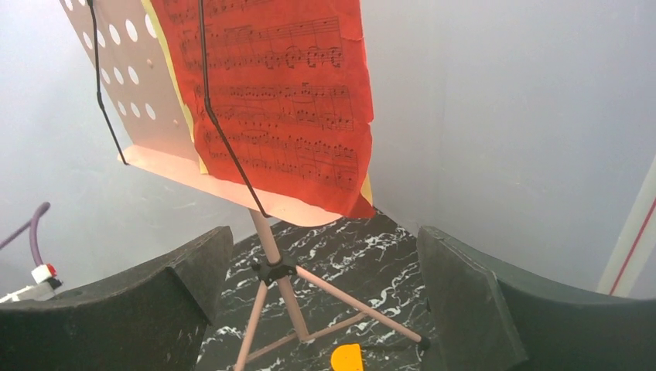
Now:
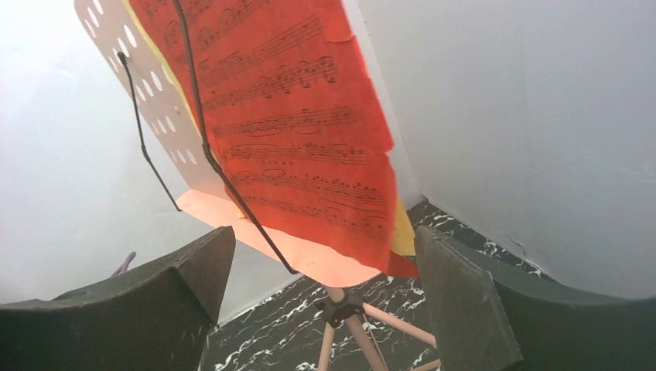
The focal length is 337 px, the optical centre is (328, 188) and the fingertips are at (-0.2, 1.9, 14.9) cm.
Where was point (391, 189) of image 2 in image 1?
[366, 150]
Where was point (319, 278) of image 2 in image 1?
[290, 220]
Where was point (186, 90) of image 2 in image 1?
[173, 46]
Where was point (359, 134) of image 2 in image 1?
[349, 107]
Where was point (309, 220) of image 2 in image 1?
[281, 176]
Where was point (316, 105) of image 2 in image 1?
[316, 81]
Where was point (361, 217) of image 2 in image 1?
[336, 172]
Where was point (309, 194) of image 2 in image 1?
[288, 153]
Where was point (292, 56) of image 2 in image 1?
[305, 41]
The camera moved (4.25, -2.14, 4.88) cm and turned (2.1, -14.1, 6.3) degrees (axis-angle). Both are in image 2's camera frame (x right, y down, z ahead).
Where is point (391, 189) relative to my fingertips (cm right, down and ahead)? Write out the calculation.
In image 1: (366, 150)
Lens distortion: small
With the camera's turn undone = (366, 150) rotated by (-2.1, 14.1, -6.3) degrees = (450, 152)
Parallax in x = 450 - 391 = 59 px
Pixels from centre = 450 - 328 = 122 px
Depth = (focal length * move right - pixels from centre * move ahead) / parallax = (337 * 4.25 - 122 * 4.88) / 59 = (1432.25 - 595.36) / 59 = 836.89 / 59 = 14.2 cm
Right of the camera = (x - centre x) * depth / focal length = (391 - 328) * 14.2 / 337 = 2.7 cm
Down from the camera = (y - centre y) * depth / focal length = (189 - 188) * 14.2 / 337 = 0.0 cm
Offset = (right, down, depth) - fingertips = (2.7, 0.0, 14.2) - (-0.2, 1.9, 14.9) = (2.9, -1.9, -0.7) cm
Between the fingers? maybe
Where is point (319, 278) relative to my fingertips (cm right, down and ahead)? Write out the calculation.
In image 1: (290, 220)
Lens distortion: small
With the camera's turn undone = (290, 220) rotated by (-2.1, 14.1, -6.3) degrees = (378, 232)
Parallax in x = 378 - 319 = 59 px
Pixels from centre = 378 - 328 = 50 px
Depth = (focal length * move right - pixels from centre * move ahead) / parallax = (337 * 4.25 - 50 * 4.88) / 59 = (1432.25 - 244) / 59 = 1188.25 / 59 = 20.1 cm
Right of the camera = (x - centre x) * depth / focal length = (319 - 328) * 20.1 / 337 = -0.5 cm
Down from the camera = (y - centre y) * depth / focal length = (278 - 188) * 20.1 / 337 = 5.4 cm
Offset = (right, down, depth) - fingertips = (-0.5, 5.4, 20.1) - (-0.2, 1.9, 14.9) = (-0.3, 3.5, 5.2) cm
Between the fingers? no
